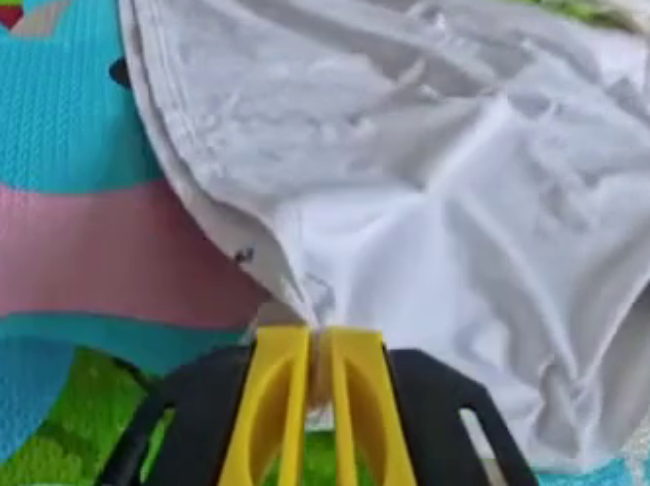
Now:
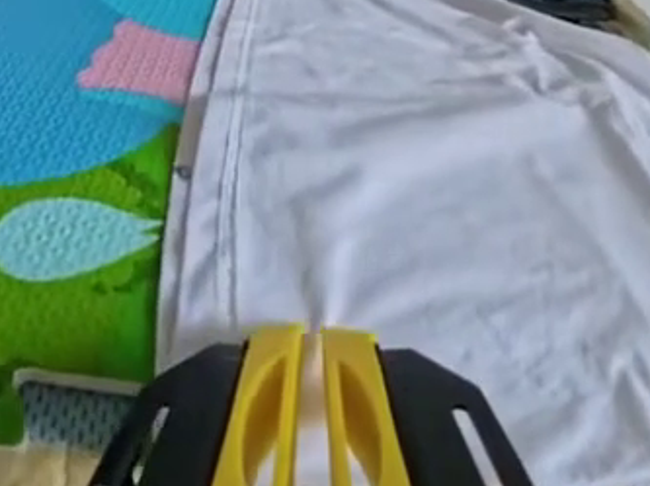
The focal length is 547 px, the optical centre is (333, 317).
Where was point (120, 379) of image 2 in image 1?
out of view
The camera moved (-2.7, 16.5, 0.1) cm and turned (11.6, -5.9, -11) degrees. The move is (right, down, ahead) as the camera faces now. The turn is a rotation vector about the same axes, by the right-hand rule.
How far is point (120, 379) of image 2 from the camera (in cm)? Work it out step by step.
Same point in image 1: out of view, so can't triangulate
Depth ≈ 20.6 cm
